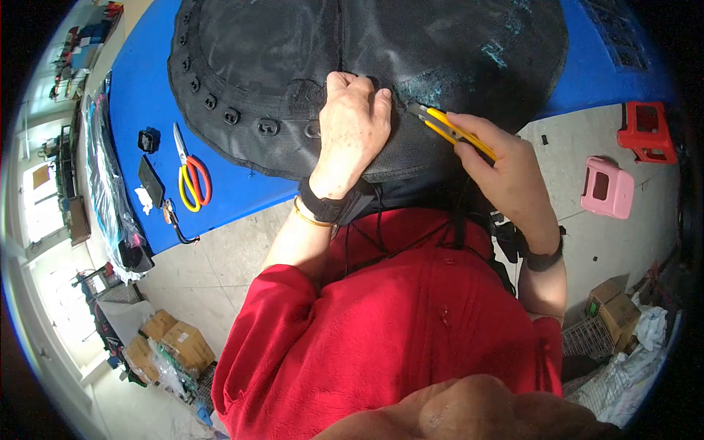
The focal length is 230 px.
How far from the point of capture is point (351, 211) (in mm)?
312

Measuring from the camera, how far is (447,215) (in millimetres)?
361

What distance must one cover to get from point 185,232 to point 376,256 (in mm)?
460

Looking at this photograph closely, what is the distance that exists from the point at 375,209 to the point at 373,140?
171mm

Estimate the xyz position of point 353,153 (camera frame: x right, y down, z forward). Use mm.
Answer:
(4, -66, 235)

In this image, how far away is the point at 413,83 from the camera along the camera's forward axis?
0.259 metres

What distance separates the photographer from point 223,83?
1.042 ft

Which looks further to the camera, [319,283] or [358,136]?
[319,283]

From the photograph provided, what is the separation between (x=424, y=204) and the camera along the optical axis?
14.81 inches

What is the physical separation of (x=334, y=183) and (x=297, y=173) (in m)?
0.098

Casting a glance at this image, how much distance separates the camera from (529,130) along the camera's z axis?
74.7 centimetres

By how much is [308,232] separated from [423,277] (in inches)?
6.16

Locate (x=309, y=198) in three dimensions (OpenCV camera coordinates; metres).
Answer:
(-0.048, -0.019, 0.266)

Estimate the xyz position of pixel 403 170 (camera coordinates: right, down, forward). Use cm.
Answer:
(7.3, -6.0, 29.8)

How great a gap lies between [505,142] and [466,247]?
0.680ft

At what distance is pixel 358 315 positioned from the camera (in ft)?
0.621

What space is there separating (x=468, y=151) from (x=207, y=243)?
1.736 m

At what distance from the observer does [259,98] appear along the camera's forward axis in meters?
0.296

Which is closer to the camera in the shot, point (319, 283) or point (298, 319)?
point (298, 319)

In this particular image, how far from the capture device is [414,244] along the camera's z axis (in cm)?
34.8
